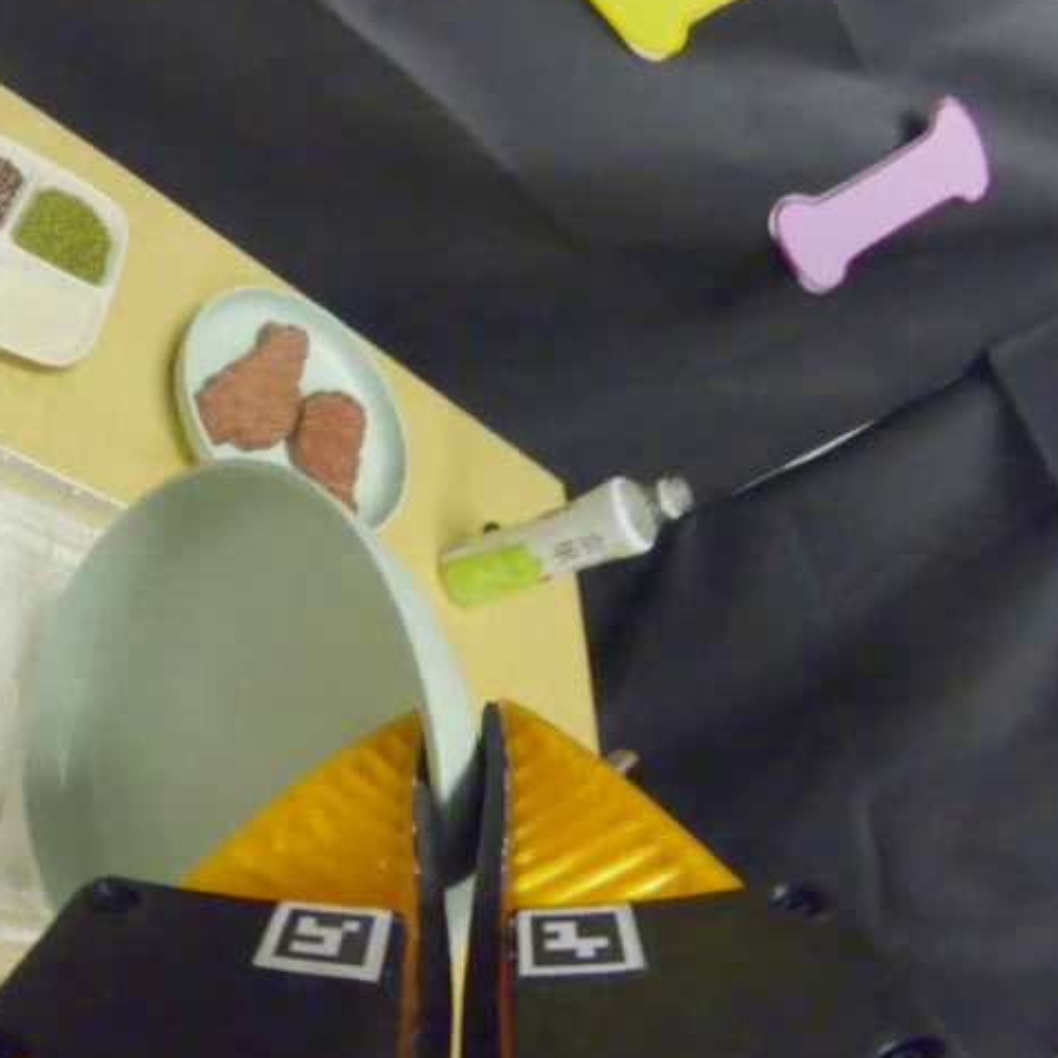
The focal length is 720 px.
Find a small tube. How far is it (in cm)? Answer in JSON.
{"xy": [562, 544], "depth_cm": 50.1}
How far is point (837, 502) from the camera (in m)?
0.950
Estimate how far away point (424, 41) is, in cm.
49.1
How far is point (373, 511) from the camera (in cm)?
53.8
